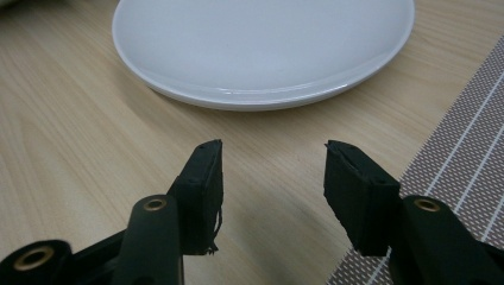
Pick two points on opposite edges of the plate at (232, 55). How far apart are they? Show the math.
True span ≈ 15.7 cm
Edge pixels: (119, 55), (395, 55)
Span in pixels = 395 - 119 = 276 px
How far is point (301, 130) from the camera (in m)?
0.15
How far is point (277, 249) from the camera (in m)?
0.11
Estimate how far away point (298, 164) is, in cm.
13.6
